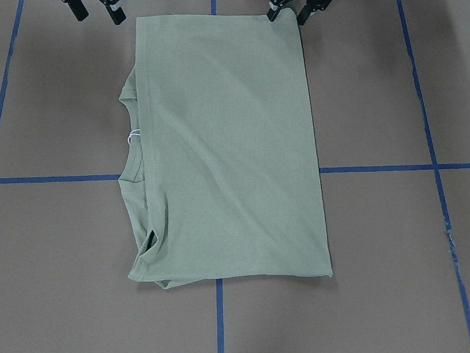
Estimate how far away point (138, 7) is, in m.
0.973
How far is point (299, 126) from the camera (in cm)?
86.6
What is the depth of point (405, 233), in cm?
80.8
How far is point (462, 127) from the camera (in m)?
0.890
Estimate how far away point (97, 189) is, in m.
0.812
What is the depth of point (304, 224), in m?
0.782
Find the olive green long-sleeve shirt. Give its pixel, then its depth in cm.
(220, 172), 80.8 cm
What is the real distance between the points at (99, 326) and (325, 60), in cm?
62.2
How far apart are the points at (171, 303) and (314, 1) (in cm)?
59.8
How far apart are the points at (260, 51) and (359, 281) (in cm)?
45.3
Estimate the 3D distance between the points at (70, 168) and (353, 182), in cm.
50.0
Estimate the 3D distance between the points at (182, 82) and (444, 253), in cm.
55.5
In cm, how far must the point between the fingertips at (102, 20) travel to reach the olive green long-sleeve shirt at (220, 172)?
32.4
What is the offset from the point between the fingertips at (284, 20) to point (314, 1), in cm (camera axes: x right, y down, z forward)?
5.5, -3.0, -4.1
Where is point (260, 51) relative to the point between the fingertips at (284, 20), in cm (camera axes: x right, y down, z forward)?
-5.0, 6.7, -2.7
